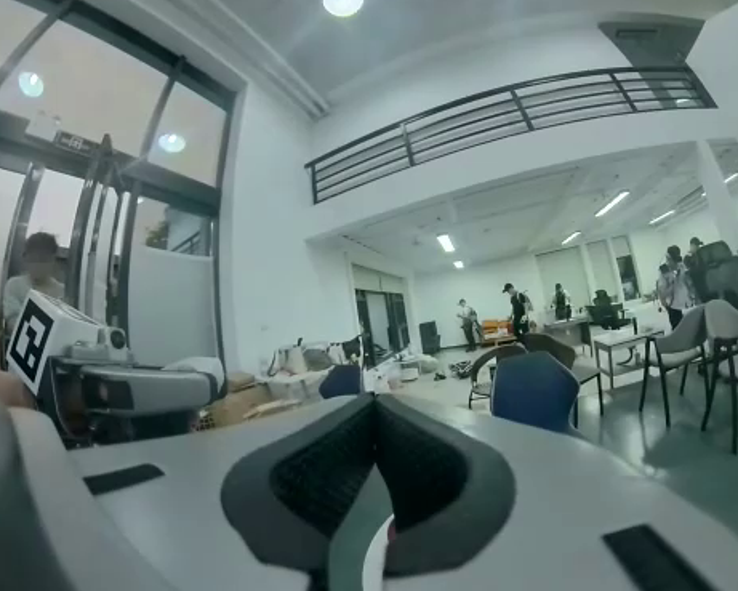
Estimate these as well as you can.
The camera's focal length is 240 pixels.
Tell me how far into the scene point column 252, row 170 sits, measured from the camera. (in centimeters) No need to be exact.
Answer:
It's 284 centimeters away.
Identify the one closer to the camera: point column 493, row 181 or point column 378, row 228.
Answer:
Looks like point column 493, row 181.
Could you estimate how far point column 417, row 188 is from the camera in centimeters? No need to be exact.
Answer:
That's 291 centimeters.
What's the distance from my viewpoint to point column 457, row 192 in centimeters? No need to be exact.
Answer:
Roughly 278 centimeters.
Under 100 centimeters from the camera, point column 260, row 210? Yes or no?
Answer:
no
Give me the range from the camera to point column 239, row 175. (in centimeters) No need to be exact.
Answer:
I'd estimate 265 centimeters.
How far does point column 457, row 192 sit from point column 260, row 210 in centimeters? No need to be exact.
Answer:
roughly 259 centimeters
